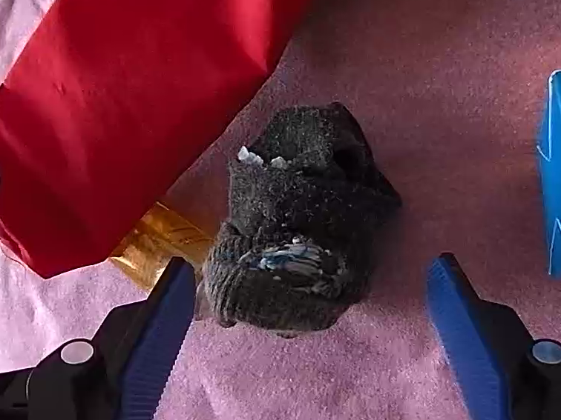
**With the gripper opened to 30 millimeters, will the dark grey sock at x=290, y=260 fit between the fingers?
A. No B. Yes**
A.

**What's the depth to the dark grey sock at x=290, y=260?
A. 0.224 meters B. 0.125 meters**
B.

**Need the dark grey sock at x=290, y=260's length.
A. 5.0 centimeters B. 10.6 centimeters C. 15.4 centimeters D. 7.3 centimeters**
D.

